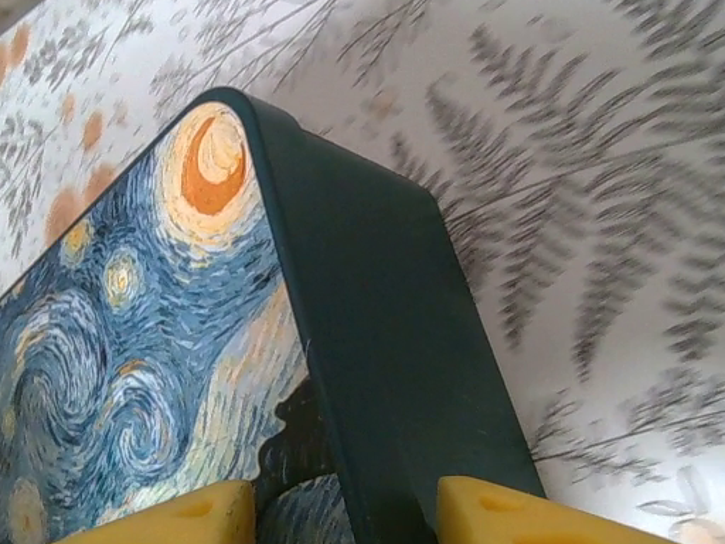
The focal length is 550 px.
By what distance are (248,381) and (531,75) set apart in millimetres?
113

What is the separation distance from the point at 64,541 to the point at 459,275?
110 mm

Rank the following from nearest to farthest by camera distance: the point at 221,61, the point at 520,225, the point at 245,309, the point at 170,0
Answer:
the point at 245,309
the point at 520,225
the point at 221,61
the point at 170,0

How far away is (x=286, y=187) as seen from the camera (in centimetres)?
9.9

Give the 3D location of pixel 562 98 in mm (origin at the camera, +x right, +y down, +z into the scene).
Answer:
(52, -45, 147)

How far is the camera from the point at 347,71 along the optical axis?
0.192 meters

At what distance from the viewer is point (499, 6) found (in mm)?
161

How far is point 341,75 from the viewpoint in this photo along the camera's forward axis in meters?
0.193

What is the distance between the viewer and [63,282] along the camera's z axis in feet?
0.460

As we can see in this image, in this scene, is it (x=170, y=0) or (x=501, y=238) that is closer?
(x=501, y=238)

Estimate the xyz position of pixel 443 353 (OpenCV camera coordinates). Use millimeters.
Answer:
(18, 18, 121)

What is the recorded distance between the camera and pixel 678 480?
0.121m

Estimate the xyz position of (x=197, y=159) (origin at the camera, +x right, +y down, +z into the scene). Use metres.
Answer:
(-0.033, -0.022, 0.108)

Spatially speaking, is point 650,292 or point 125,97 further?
point 125,97

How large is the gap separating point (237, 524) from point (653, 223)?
0.111 metres

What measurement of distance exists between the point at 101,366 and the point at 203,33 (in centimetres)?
17.6

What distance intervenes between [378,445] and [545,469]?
0.228 ft

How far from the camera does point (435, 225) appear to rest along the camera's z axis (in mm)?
151

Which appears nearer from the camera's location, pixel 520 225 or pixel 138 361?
pixel 138 361

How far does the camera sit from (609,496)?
12.8 cm

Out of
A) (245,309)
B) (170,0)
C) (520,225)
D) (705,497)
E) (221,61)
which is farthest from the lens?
(170,0)

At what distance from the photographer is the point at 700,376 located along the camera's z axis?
4.77 inches

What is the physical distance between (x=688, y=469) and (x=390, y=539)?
7.8 centimetres
